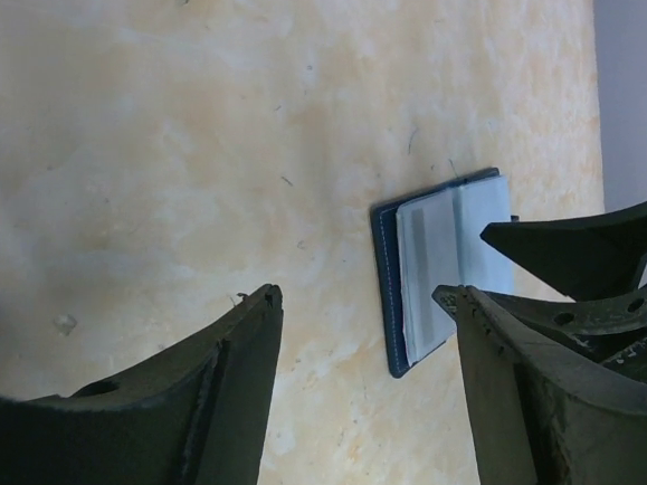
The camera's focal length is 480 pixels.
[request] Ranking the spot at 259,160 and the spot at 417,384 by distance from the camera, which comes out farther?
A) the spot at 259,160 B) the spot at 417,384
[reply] B) the spot at 417,384
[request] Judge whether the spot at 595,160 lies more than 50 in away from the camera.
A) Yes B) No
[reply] B) No
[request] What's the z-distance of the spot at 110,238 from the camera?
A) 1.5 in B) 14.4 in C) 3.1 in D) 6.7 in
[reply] D) 6.7 in
